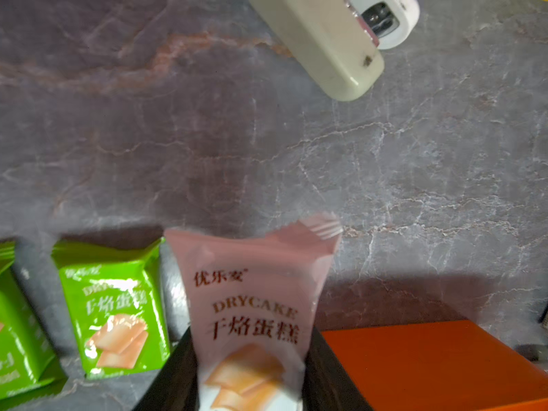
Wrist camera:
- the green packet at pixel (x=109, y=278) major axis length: 6.8 centimetres
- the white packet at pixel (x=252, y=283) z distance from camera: 7.1 centimetres
